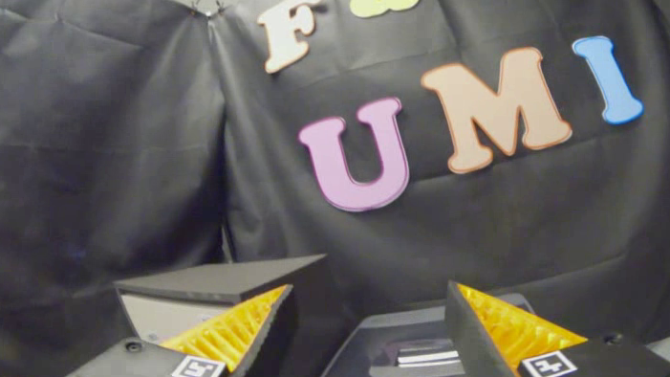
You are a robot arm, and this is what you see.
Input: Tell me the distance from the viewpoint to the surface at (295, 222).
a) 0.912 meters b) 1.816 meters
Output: a
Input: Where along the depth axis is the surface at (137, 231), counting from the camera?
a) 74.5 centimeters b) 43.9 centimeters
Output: a
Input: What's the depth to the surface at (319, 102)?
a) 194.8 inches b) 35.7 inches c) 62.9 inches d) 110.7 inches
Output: b
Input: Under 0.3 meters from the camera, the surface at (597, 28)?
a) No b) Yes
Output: a
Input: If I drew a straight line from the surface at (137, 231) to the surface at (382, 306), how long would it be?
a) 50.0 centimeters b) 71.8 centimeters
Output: b
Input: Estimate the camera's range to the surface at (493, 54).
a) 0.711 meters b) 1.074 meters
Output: a
